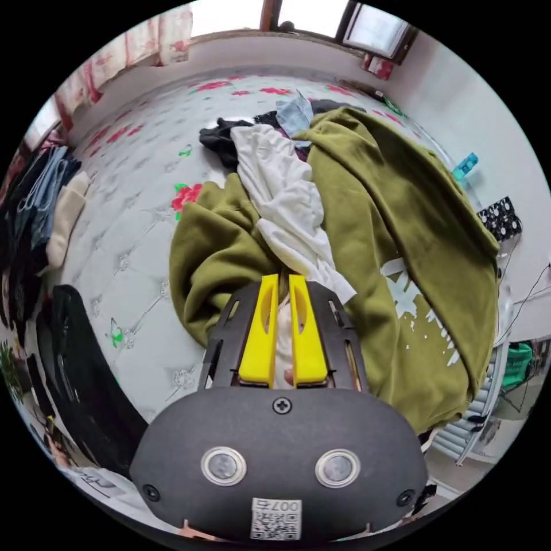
### Pixel [413, 209]: less than 10 cm from camera? Yes or no?
no

### How far would I have to move to get from pixel [342, 267] to pixel [413, 209] in a straight line?
Close to 22.2 cm.

### Which one is closer to the lens, pixel [281, 258] or pixel [152, 166], in this image?
Going with pixel [281, 258].

### depth of pixel [406, 299]
The depth is 24.9 cm.

### Camera-to-pixel [368, 219] range?
That's 21.1 cm.

### camera to pixel [342, 267] distance pls
20.9 cm from the camera.

### In this picture, how far from the camera is pixel [271, 247]?
The camera is 21.8 cm from pixel [271, 247].

